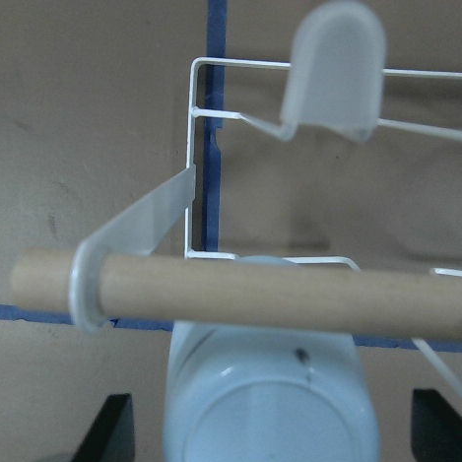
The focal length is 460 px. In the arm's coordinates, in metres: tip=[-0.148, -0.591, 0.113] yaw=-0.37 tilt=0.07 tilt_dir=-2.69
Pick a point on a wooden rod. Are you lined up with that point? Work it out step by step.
Wooden rod: at (156, 288)
Spot straight below the gripper: (265, 300)
Offset right in the image: about -0.022 m
Offset up in the image: about 0.059 m
Image right, in the arm's axes = (cos(yaw), sin(yaw)) = (cos(-0.37), sin(-0.37)) = (0.932, -0.362)
Image up, in the arm's axes = (-sin(yaw), cos(yaw)) = (0.362, 0.932)
Move = offset right * image right + offset up * image up = -0.022 * (0.932, -0.362) + 0.059 * (0.362, 0.932) = (0.001, 0.063) m
Goal = tip + move = (-0.148, -0.591) + (0.001, 0.063) = (-0.147, -0.528) m
Distance to move = sqrt(0.001^2 + 0.063^2) = 0.063 m
Lined up (within 0.02 m)? 0.063 >= 0.02, so no
